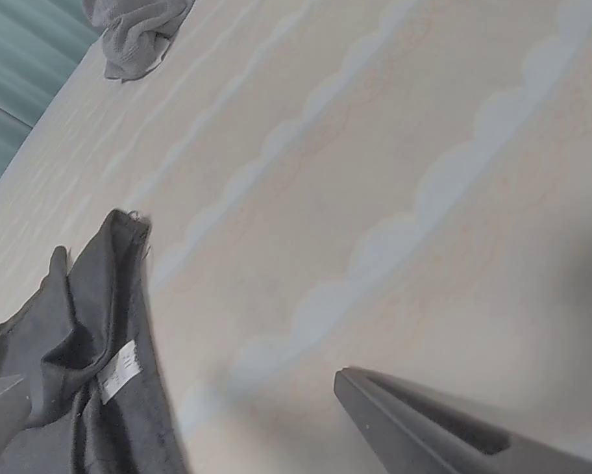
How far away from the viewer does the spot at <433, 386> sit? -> About 8.5 cm.
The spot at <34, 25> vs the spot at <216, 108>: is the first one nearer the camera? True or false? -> False.
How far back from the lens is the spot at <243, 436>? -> About 10.4 cm.
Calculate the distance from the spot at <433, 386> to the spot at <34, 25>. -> About 173.0 cm.
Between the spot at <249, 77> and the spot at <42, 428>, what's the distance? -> About 24.8 cm.
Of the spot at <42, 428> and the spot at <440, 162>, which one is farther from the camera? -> The spot at <42, 428>.
